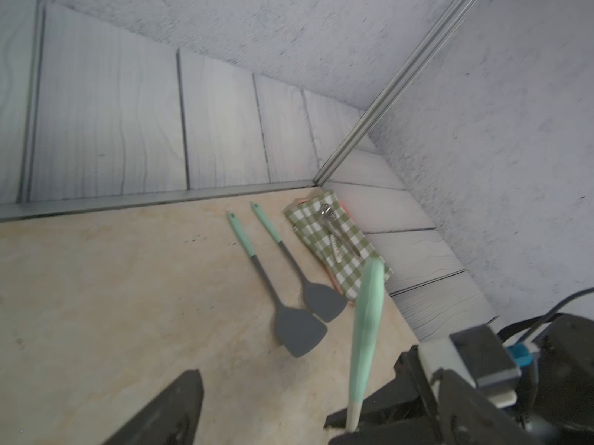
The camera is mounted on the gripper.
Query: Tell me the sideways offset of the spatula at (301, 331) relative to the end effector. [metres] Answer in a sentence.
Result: The sideways correction needed to align the end effector with the spatula at (301, 331) is 0.018 metres left.
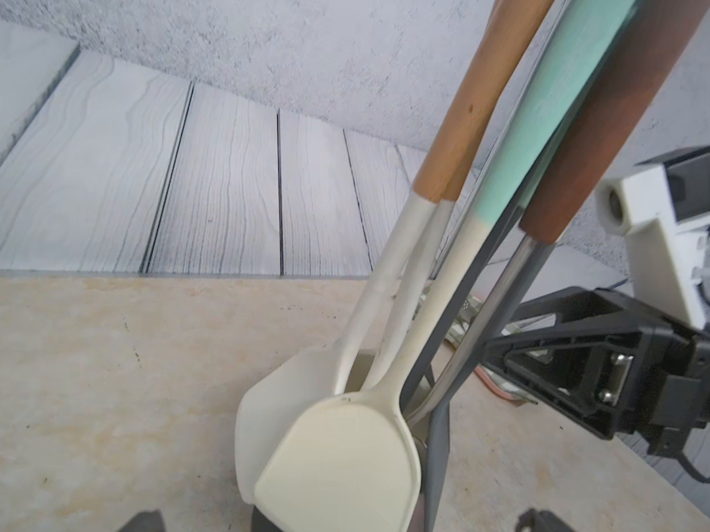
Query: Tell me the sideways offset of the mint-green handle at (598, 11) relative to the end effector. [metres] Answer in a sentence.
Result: The sideways correction needed to align the end effector with the mint-green handle at (598, 11) is 0.098 metres right.
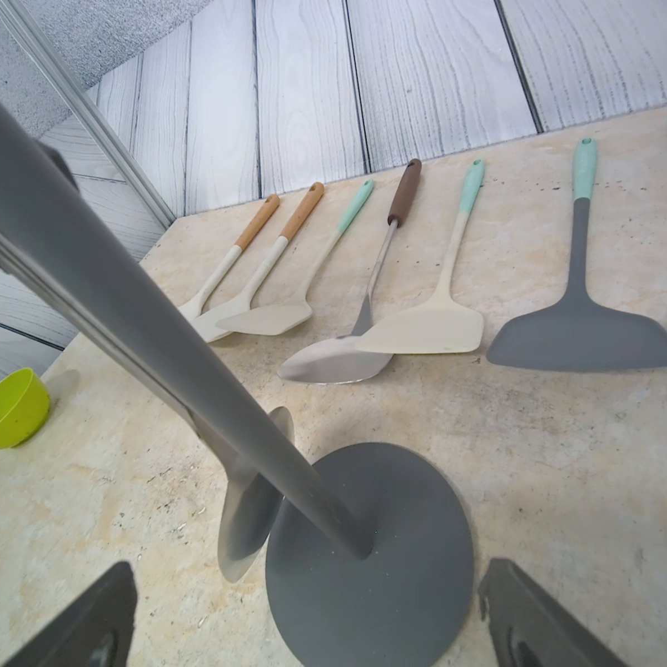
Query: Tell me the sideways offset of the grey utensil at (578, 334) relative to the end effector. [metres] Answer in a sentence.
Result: The sideways correction needed to align the end effector with the grey utensil at (578, 334) is 0.167 metres right.
